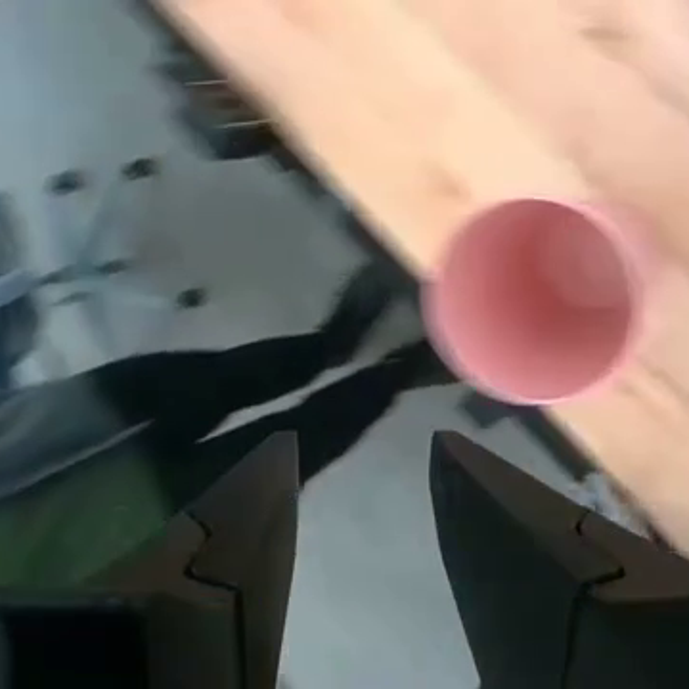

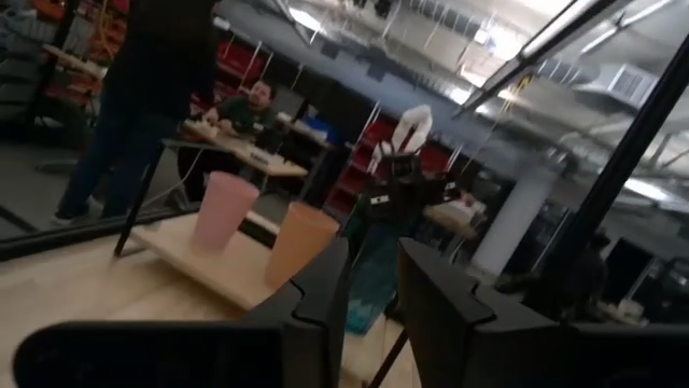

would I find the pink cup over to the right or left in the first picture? right
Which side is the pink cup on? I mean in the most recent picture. left
